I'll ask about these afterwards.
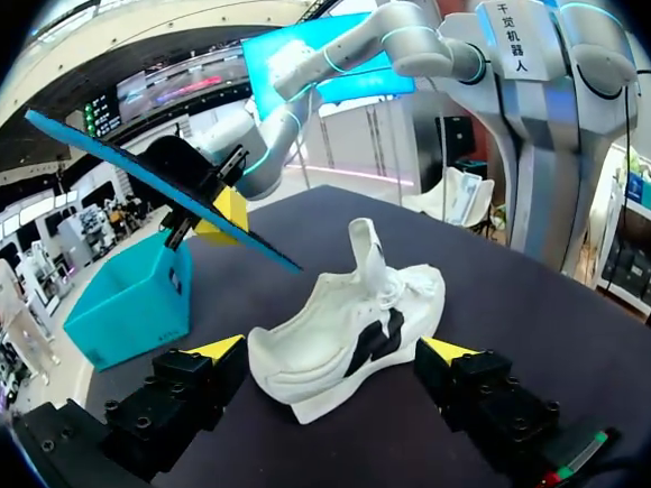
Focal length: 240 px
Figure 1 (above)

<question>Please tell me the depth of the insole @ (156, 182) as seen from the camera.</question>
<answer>4 inches</answer>
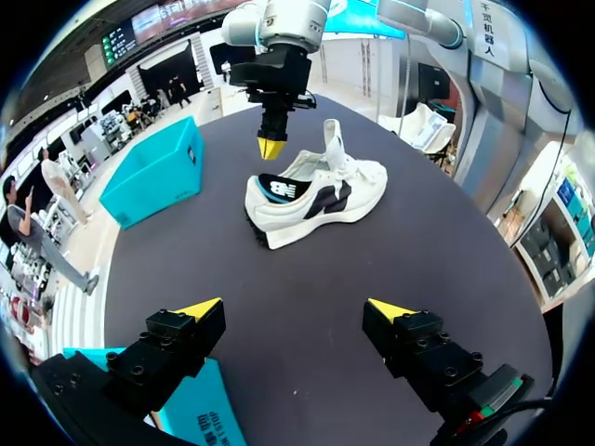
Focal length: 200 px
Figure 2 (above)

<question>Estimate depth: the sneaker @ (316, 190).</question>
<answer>11 inches</answer>
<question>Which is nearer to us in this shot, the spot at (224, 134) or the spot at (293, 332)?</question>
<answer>The spot at (293, 332)</answer>
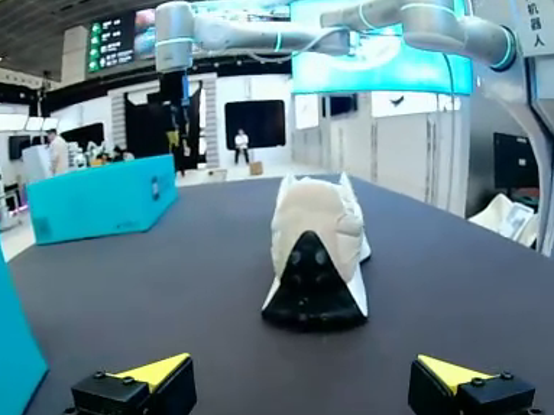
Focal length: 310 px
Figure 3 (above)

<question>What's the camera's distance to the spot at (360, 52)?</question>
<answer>60 inches</answer>
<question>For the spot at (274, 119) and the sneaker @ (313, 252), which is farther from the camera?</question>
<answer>The spot at (274, 119)</answer>
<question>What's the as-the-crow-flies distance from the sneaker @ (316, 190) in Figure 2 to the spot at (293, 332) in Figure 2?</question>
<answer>8 inches</answer>
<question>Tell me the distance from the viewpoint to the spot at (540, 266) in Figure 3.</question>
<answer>12 inches</answer>
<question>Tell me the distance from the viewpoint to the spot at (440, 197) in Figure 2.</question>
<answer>15 inches</answer>
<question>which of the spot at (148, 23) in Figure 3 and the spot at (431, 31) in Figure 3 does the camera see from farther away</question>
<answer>The spot at (148, 23) in Figure 3</answer>
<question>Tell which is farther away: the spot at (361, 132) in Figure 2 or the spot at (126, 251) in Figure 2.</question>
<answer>The spot at (361, 132) in Figure 2</answer>
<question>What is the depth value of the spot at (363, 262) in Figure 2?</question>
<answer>12 inches</answer>
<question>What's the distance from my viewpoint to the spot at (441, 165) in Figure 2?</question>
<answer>45 inches</answer>
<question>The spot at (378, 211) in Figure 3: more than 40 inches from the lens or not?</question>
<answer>No</answer>
